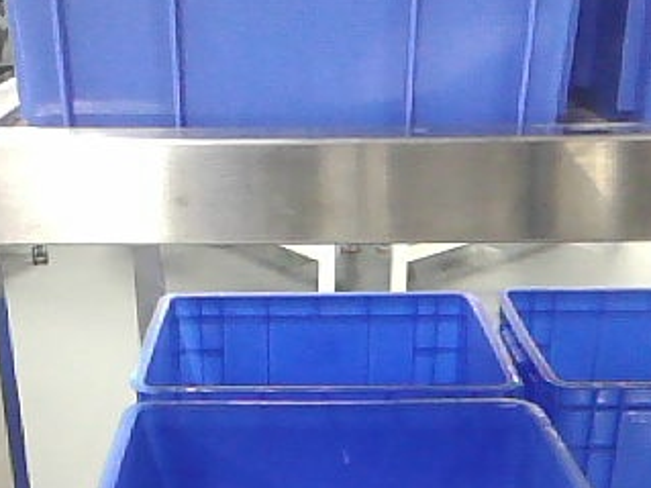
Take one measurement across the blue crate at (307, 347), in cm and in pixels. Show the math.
Real span ≈ 42.0 cm
Endpoints: (143, 347), (503, 347)
Apparent span = 503 − 143 = 360 px
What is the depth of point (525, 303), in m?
1.36
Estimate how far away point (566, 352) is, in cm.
137.7
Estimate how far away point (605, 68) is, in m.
0.64
